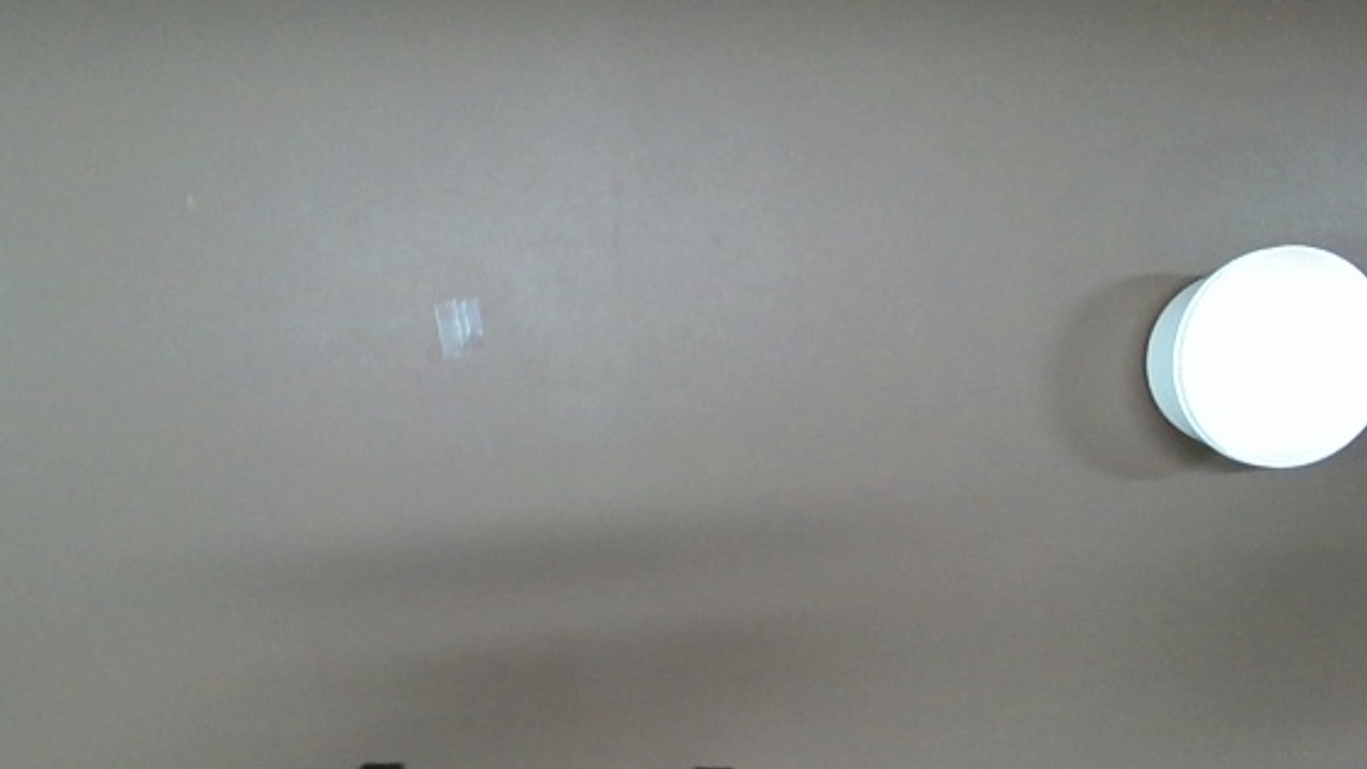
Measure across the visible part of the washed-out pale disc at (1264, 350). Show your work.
True span ≈ 11.9 cm
Opposite edges: (1264, 251), (1264, 466)
Span in the image = 466 − 251 = 215 px
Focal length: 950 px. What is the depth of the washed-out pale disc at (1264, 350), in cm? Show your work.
Distance from the camera = focal length × true span ÷ span in the image = 950 × 11.9 ÷ 215 = 52.6 cm
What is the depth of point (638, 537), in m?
0.546
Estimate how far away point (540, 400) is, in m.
0.537
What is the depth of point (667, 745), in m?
0.556
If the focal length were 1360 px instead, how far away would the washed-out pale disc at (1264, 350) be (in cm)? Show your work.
Distance from the camera = focal length × true span ÷ span in the image = 1360 × 11.9 ÷ 215 = 75.3 cm
